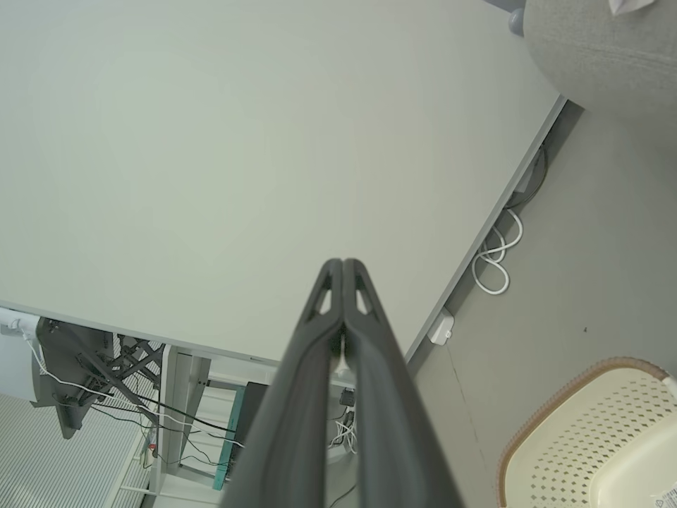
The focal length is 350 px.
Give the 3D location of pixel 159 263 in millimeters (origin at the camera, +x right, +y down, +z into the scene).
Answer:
(-419, 22, 807)

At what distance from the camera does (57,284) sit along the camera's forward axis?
32.66 inches

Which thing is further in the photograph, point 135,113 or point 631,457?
point 135,113

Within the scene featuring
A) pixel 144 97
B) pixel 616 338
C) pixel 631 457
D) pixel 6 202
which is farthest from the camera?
pixel 6 202

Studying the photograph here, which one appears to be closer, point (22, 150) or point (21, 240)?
point (22, 150)

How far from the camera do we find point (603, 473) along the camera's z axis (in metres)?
0.448

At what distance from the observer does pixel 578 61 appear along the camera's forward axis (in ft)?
0.917

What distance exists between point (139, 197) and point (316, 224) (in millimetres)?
371

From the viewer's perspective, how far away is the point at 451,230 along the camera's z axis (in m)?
0.785

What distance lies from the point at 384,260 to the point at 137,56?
62.7 cm

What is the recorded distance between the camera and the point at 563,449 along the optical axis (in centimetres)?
44.2

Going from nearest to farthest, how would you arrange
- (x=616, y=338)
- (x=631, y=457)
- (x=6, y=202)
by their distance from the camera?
(x=631, y=457) → (x=616, y=338) → (x=6, y=202)

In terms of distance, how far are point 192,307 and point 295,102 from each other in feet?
1.854

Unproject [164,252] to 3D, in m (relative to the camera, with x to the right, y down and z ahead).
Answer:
(-0.398, -0.003, 0.793)

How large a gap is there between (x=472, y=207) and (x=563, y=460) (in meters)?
0.492

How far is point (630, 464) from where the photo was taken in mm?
422

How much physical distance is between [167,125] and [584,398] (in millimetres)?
780

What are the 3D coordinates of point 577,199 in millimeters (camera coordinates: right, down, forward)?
(455, -104, 635)

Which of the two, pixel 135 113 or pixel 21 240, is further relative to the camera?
pixel 21 240

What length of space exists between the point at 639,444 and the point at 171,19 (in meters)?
0.925

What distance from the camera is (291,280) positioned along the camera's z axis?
84.4 centimetres

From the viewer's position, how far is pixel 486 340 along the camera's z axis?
78.9 cm

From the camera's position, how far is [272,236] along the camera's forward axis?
0.778 m
